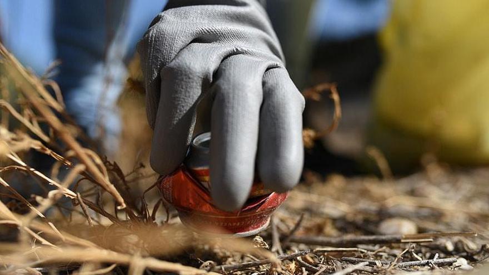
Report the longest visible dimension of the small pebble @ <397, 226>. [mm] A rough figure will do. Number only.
25
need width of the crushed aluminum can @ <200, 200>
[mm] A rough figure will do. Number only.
55
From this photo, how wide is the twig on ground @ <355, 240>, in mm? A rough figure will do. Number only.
5
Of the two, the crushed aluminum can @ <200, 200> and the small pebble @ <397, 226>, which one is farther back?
small pebble
